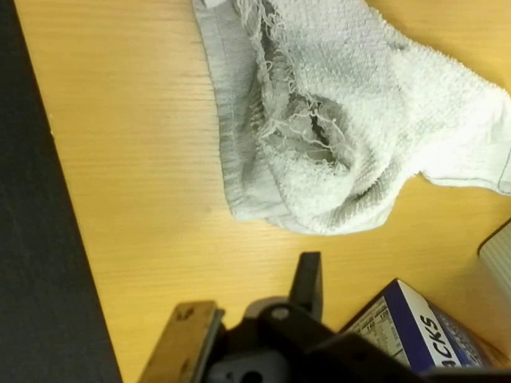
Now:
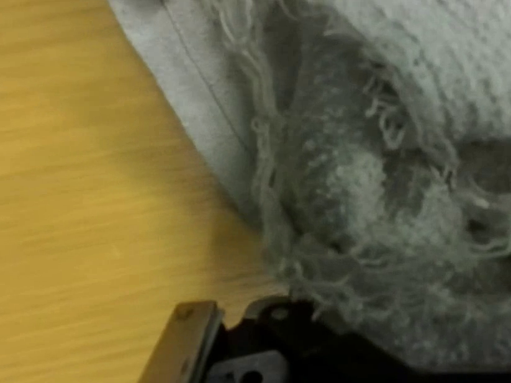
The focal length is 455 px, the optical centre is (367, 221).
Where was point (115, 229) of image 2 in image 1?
[178, 110]
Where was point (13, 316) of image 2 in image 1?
[121, 141]
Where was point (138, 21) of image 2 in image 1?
[209, 23]
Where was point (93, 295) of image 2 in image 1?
[161, 139]
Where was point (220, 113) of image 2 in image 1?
[237, 68]
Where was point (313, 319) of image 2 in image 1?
on the gripper
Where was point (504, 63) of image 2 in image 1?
[350, 84]
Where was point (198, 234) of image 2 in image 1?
[216, 120]
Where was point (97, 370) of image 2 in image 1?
[155, 175]
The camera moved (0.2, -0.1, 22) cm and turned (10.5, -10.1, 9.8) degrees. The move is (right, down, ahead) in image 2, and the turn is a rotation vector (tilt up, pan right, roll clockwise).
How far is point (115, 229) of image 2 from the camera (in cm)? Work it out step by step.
Same point in image 1: (178, 110)
Lens distortion: small
Without the rotation = (178, 110) rotated by (-10.5, 10.1, -9.8) degrees = (261, 223)
Disparity in x = 261 - 115 = 146 px
Pixels from centre = 261 - 367 = -106 px
Depth = (focal length · move right - pixels from centre · move ahead) / disparity = (455 · 0.2 - (-106) · 22) / 146 = (91 - (-2332)) / 146 = 2423 / 146 = 16.6 cm
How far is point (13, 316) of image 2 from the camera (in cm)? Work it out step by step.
Same point in image 1: (121, 141)
Lens distortion: small
Without the rotation = (121, 141) rotated by (-10.5, 10.1, -9.8) degrees = (215, 261)
Disparity in x = 215 - 13 = 202 px
Pixels from centre = 215 - 367 = -152 px
Depth = (focal length · move right - pixels from centre · move ahead) / disparity = (455 · 0.2 - (-152) · 22) / 202 = (91 - (-3344)) / 202 = 3435 / 202 = 17.0 cm
